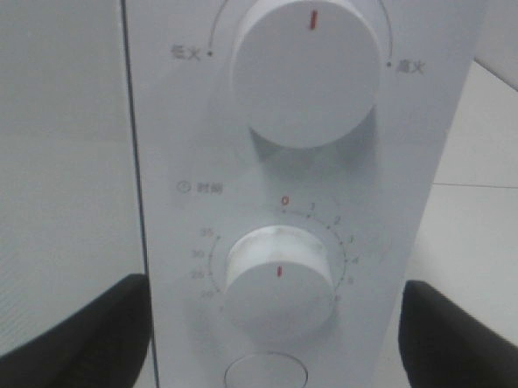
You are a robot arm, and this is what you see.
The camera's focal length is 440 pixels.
From the gripper's fingertips, is the round button farther than 0.03 m away in a straight line?
Answer:
Yes.
would the round button travel farther from the camera or closer to it on its way to the power knob at 306,70?
Answer:
Closer.
Tell me if the timer knob at 278,293 is up or down from the round button in this photo.
Answer:
Up.
Ignoring horizontal offset, is the power knob at 306,70 down or up from the round button in the frame?
Answer:
Up.
